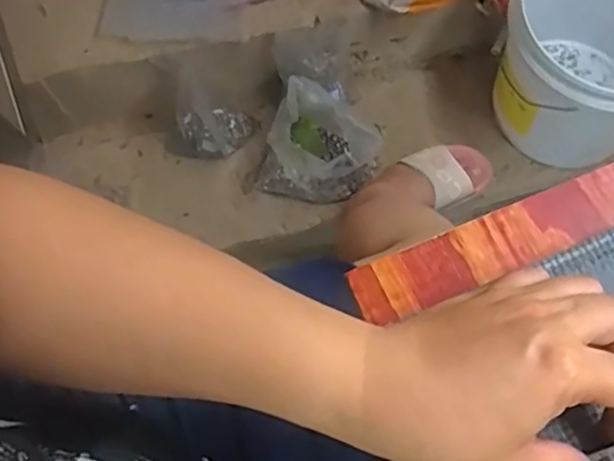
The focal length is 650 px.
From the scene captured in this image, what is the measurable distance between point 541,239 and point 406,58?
0.858 meters

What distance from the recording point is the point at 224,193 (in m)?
1.080

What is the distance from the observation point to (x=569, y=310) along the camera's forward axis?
270 mm

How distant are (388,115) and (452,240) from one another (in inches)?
31.28

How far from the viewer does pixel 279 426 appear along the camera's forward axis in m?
0.448

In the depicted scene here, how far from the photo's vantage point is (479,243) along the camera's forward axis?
1.106 feet

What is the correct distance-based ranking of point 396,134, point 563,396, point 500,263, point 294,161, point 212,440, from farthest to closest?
point 396,134
point 294,161
point 212,440
point 500,263
point 563,396

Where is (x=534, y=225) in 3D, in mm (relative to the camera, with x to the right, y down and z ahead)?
(121, -3, 338)

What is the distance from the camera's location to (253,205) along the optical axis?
1056mm

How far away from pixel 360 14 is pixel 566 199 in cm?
69.3

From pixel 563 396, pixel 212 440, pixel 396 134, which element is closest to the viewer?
pixel 563 396

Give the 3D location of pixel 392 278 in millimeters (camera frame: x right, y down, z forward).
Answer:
(45, 25, 335)

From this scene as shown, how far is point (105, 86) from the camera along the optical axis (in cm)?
101.6

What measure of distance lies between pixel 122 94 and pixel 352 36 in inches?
14.95

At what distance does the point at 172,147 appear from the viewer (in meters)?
1.080

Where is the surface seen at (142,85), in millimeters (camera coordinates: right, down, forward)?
(-258, -230, 1031)

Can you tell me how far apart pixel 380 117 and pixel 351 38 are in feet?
0.500

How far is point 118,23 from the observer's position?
0.968 meters

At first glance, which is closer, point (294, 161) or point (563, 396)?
point (563, 396)

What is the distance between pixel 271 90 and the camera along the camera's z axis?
1.096 m

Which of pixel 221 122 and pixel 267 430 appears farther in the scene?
pixel 221 122

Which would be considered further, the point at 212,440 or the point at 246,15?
the point at 246,15

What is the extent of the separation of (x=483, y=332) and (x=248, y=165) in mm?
830
